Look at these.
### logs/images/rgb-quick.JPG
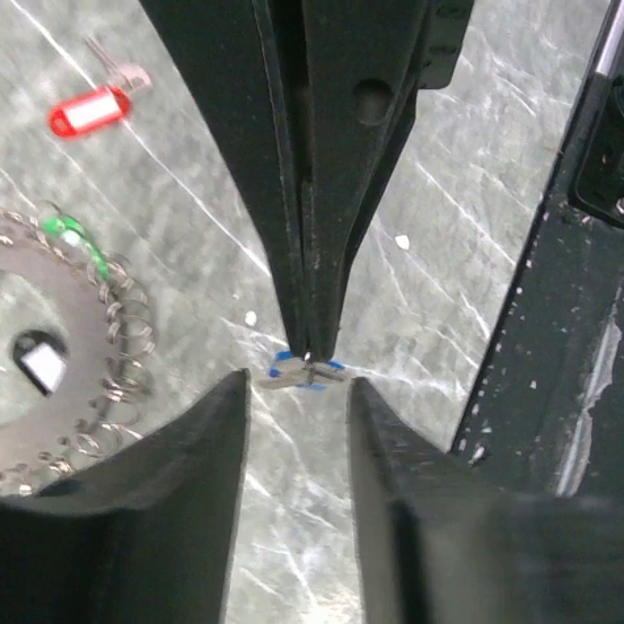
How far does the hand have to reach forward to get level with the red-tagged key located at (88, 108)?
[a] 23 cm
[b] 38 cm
[a]
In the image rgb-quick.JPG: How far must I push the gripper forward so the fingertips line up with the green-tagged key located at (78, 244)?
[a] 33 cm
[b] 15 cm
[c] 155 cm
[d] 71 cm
[b]
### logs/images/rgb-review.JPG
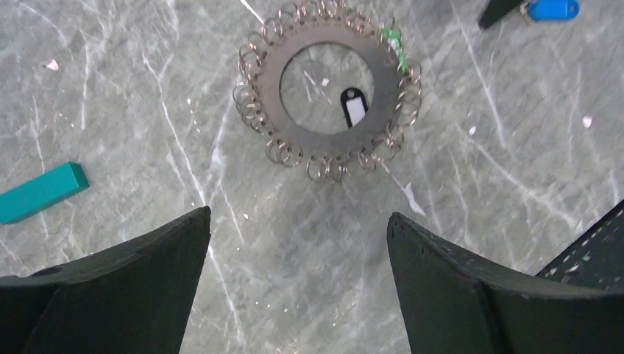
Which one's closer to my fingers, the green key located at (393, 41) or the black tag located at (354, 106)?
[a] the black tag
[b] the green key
[a]
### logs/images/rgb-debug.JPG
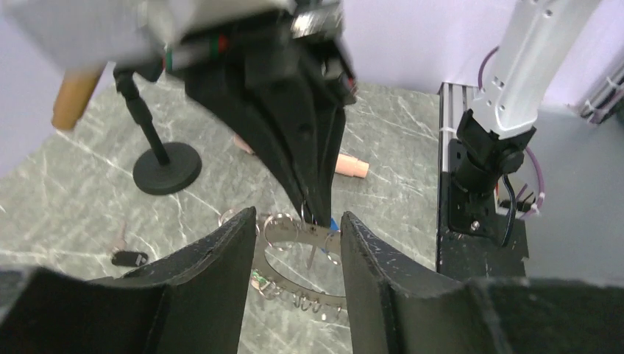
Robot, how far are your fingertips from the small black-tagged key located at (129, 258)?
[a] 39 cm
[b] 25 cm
[a]
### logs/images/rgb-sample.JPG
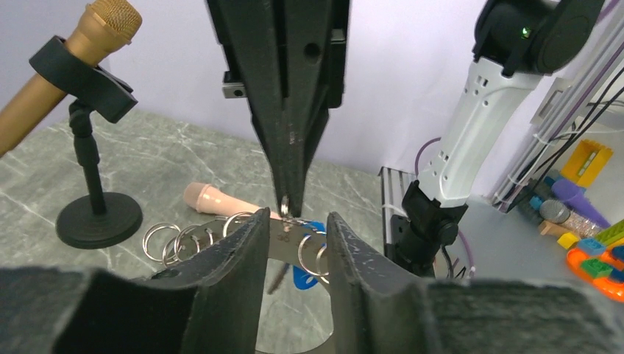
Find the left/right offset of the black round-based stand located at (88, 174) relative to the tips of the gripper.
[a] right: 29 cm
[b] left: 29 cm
[b]
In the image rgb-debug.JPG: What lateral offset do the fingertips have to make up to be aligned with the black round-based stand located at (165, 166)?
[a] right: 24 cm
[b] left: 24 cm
[b]
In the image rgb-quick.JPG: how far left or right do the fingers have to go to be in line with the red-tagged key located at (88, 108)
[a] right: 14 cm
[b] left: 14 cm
[b]
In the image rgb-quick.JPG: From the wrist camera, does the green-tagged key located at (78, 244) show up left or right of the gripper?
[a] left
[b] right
[a]
